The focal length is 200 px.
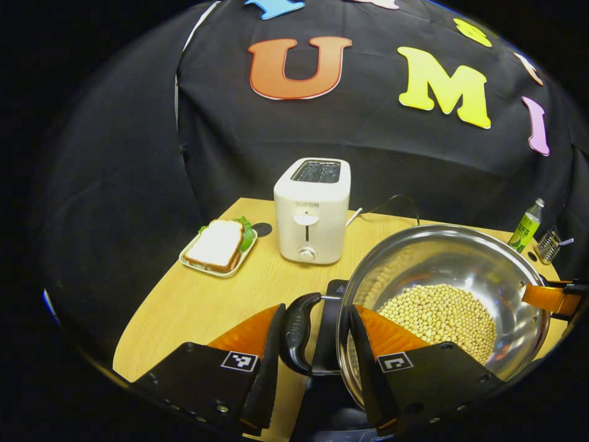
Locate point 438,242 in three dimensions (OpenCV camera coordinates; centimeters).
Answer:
(17.0, 2.9, 18.6)

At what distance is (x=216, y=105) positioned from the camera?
467mm

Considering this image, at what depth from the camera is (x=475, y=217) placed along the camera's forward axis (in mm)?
466

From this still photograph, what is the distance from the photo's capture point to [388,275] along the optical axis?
0.609 feet

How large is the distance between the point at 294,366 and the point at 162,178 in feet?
2.19

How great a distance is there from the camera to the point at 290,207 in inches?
10.53

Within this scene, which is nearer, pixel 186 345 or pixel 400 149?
pixel 186 345

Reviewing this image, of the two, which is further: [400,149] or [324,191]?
[400,149]

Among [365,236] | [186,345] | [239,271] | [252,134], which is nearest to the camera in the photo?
[186,345]

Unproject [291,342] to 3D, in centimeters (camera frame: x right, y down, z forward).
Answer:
(-0.5, 8.6, 10.1)

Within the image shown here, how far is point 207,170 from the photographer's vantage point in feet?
1.99

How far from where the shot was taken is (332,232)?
11.18 inches

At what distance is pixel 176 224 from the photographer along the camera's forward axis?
24.02 inches

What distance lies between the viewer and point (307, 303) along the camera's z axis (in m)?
0.13

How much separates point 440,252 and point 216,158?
642 millimetres

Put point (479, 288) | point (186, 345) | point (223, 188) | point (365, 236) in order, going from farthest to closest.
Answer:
1. point (223, 188)
2. point (365, 236)
3. point (479, 288)
4. point (186, 345)

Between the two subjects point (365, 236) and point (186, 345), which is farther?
point (365, 236)

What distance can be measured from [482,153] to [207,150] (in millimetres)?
893

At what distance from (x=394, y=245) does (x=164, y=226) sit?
0.68m

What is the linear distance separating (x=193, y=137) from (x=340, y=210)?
1.886 ft

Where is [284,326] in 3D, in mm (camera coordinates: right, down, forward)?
(-9, 79, 113)

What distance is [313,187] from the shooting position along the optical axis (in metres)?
0.27

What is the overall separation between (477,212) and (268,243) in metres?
0.68
